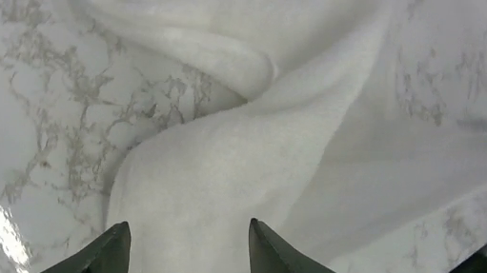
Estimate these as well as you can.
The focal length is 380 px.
Input: How far are the gripper fingertips from the towel at (x=361, y=130) (mm)?
Output: I'd put it at 292 millimetres.
